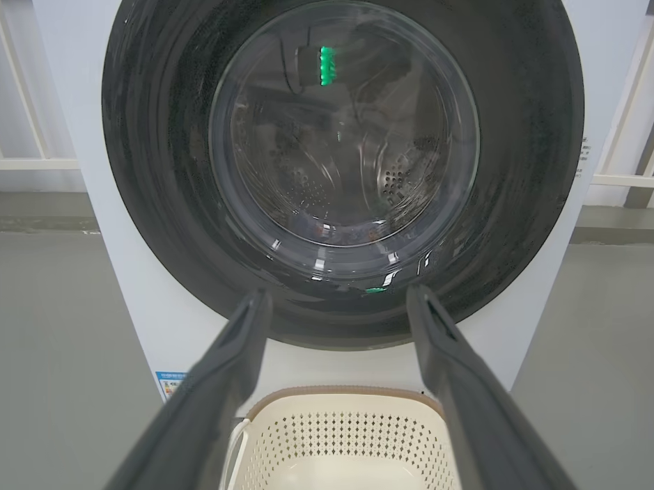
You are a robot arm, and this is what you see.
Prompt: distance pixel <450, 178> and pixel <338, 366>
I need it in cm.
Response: Roughly 32 centimeters in a straight line.

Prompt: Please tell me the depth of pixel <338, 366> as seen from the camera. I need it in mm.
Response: I'd say 513 millimeters.

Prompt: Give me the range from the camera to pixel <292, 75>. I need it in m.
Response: About 0.35 meters from the camera.

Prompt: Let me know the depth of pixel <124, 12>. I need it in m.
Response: That's 0.29 meters.

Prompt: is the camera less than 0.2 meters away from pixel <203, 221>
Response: Nope

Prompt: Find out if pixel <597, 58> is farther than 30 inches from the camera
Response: Nope

